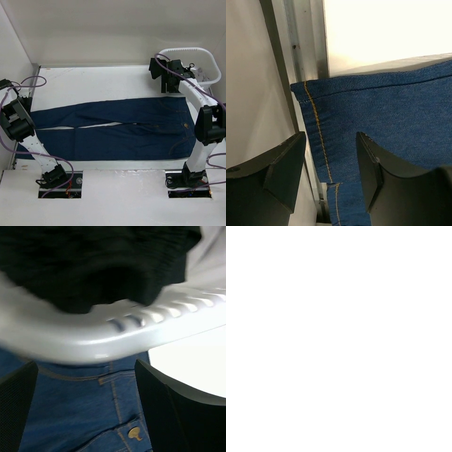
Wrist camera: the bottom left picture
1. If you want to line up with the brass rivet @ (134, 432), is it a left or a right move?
right
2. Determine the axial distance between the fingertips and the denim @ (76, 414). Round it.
approx. 1 centimeter
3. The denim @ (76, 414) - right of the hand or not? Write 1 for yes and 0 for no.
0
